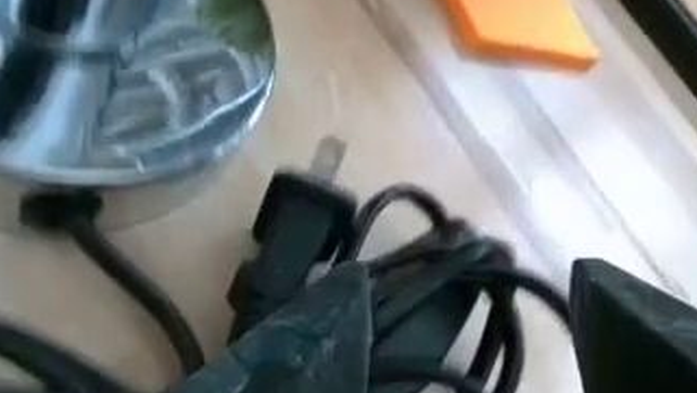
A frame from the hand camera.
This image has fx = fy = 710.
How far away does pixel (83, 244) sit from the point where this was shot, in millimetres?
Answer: 133 millimetres
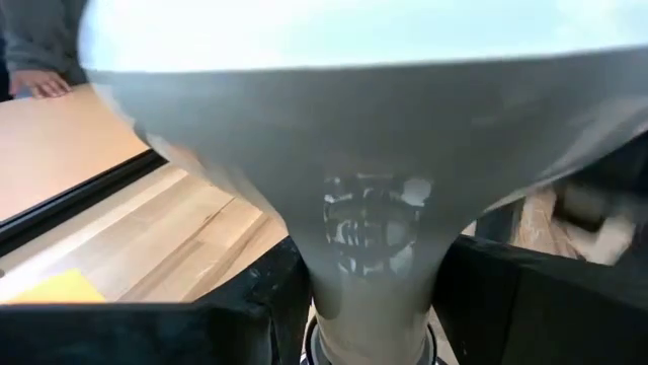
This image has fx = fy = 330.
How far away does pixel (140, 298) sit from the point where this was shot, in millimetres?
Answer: 223 millimetres
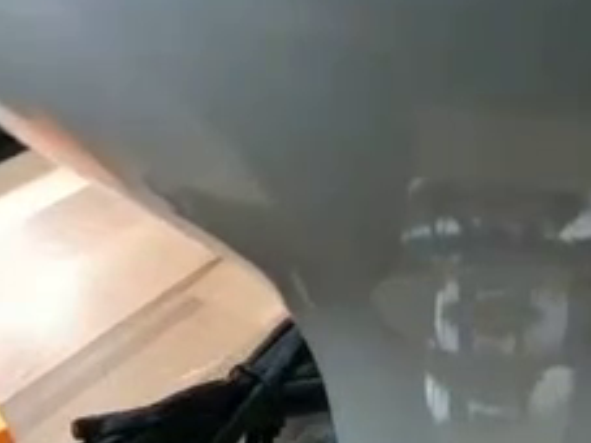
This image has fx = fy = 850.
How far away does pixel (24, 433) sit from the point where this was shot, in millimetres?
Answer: 249 millimetres
